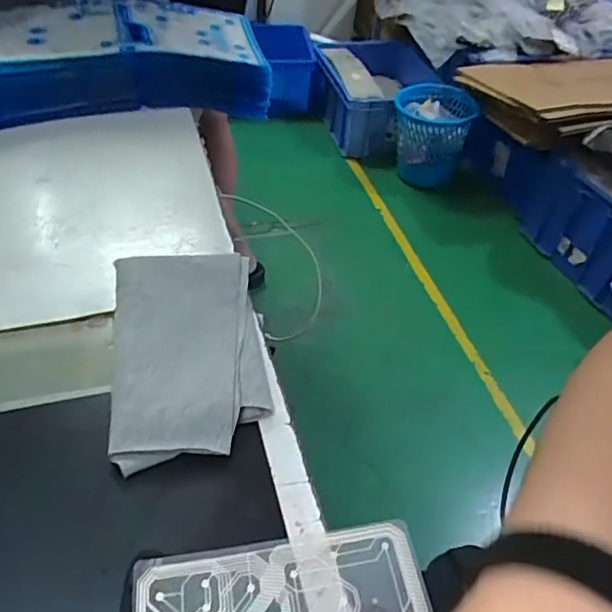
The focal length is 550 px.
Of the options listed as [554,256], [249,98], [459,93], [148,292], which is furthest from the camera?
[459,93]

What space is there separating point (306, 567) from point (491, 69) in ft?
7.681

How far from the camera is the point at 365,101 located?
2228mm

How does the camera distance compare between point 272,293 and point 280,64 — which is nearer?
point 272,293

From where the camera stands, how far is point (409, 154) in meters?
2.174

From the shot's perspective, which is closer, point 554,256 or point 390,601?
point 390,601

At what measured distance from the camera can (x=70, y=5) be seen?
0.534 meters

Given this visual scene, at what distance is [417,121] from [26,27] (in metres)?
1.722

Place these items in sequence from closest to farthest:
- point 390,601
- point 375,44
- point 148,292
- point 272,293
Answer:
1. point 390,601
2. point 148,292
3. point 272,293
4. point 375,44

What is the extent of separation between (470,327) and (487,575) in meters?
1.689

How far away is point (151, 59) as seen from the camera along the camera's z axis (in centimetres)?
51.5

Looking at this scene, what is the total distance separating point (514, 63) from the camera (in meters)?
2.272

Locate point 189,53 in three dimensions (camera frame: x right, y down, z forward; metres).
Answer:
(-0.112, -0.242, 0.528)

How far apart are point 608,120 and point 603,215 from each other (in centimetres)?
34.8

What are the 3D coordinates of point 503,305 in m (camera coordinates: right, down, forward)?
(0.657, -0.001, 1.827)

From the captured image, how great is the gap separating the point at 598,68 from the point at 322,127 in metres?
1.200

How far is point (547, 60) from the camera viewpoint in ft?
7.630

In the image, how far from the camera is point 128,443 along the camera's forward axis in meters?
0.268

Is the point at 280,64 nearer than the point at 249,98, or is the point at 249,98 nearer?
the point at 249,98

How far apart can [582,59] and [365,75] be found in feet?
3.144

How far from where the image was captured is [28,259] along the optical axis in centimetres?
37.1

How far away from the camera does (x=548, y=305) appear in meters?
1.807

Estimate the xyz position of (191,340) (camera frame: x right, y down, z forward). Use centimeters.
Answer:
(-6.4, 1.9, 31.0)
